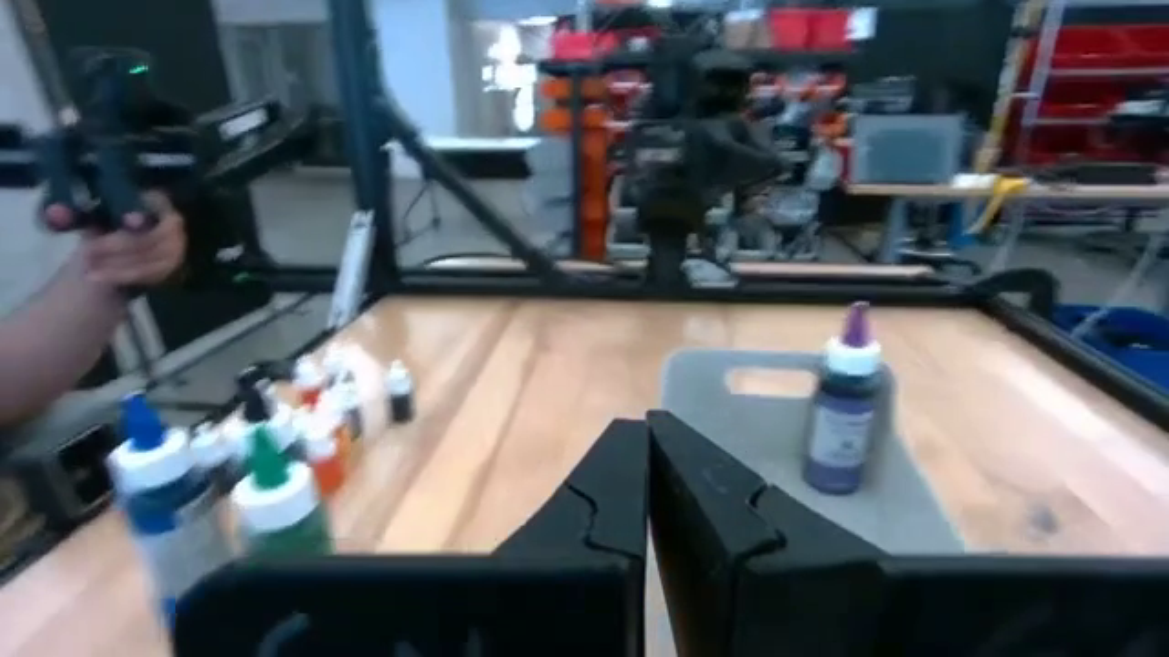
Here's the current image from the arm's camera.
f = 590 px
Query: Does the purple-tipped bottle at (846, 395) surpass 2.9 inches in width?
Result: no
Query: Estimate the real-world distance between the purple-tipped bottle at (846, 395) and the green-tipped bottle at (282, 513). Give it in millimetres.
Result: Best guess: 295 millimetres.
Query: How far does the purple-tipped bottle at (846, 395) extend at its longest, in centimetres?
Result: 11.9 centimetres, roughly.
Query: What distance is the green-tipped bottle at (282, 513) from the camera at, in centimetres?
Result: Its depth is about 22.8 centimetres.
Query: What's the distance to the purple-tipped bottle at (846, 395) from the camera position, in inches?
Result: Looks like 13.5 inches.
